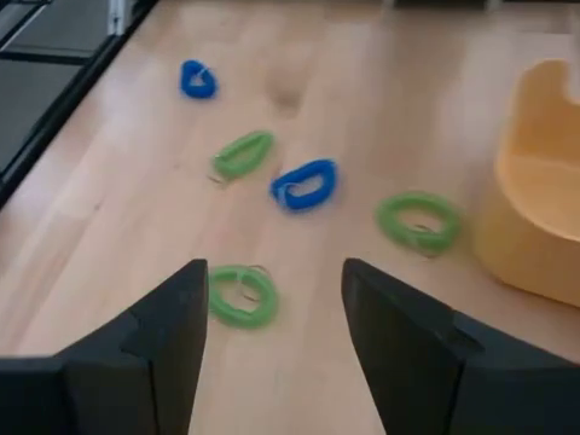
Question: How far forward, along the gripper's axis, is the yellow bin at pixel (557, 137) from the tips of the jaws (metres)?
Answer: Approximately 0.189 m

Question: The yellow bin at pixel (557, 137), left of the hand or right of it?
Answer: Right

